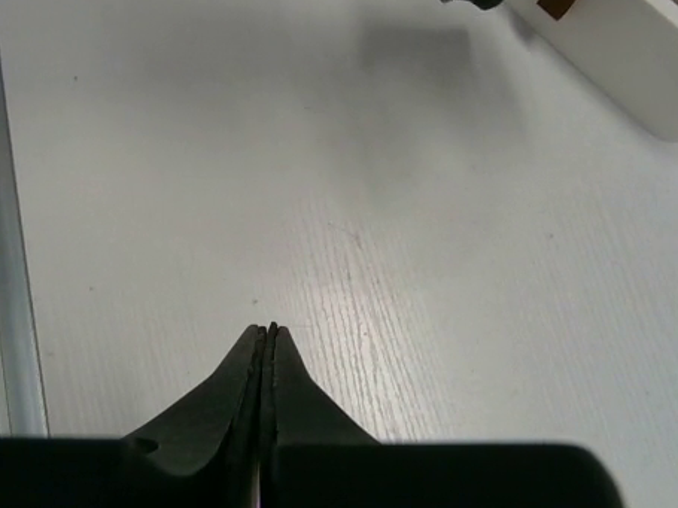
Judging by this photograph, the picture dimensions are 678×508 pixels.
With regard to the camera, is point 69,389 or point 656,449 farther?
point 656,449

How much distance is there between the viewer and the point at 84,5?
416mm

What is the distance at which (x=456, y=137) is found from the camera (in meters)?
0.43

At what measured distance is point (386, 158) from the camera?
1.354 feet

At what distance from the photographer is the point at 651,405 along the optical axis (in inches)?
15.16

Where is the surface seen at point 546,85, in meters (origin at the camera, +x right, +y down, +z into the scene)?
(0.154, -0.126, 0.454)

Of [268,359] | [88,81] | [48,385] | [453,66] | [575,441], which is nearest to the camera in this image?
[268,359]

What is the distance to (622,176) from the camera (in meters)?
0.44

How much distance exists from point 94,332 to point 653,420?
355 millimetres

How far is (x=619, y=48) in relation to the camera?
426mm

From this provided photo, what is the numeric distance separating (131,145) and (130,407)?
0.569 feet

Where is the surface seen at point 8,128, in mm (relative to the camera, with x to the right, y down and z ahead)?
(-223, -85, 379)

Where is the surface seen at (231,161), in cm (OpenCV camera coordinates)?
(-7.3, -6.2, 39.3)

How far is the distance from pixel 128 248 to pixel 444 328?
0.684 ft

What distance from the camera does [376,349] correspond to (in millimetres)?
368

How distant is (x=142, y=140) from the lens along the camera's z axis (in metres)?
0.39

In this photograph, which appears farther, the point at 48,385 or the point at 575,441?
the point at 575,441

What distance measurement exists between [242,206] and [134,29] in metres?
0.16

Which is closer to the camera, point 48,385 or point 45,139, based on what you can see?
point 48,385

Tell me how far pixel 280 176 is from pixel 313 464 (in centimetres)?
37.1

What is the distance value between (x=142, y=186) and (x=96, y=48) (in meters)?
0.11

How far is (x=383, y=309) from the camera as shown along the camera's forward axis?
0.38 metres

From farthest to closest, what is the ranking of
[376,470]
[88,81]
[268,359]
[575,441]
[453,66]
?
1. [453,66]
2. [88,81]
3. [575,441]
4. [268,359]
5. [376,470]
